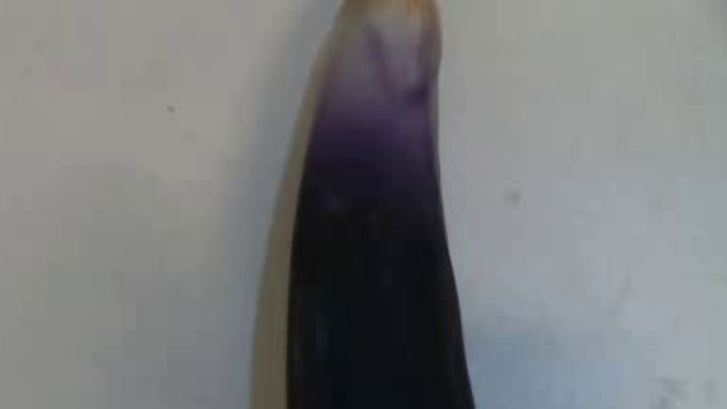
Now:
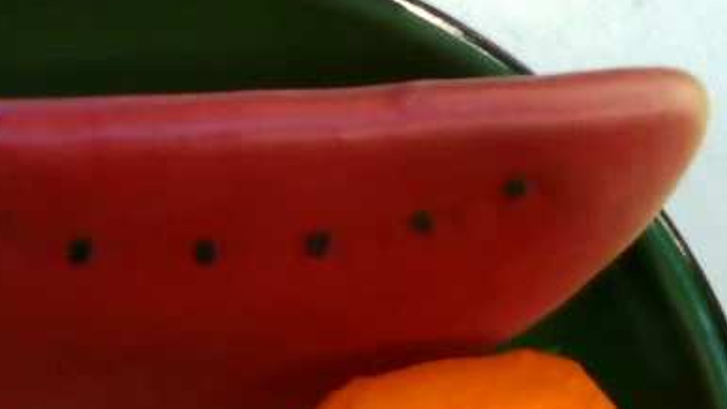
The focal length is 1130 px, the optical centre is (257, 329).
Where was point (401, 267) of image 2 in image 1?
out of view
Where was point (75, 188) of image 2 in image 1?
out of view
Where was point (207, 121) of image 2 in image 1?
out of view
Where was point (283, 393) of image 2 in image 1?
out of view
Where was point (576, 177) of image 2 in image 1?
out of view
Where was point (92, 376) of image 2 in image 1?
out of view
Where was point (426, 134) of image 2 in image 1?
out of view
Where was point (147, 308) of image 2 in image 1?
out of view
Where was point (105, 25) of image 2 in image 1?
out of view
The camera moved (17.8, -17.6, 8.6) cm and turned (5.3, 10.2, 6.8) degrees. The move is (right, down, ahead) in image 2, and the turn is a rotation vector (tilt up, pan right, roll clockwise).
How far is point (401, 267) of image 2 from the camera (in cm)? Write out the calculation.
In image 1: out of view, so can't triangulate
Depth ≈ 18.5 cm
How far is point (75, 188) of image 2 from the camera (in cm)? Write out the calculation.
In image 1: out of view, so can't triangulate
Depth ≈ 16.3 cm
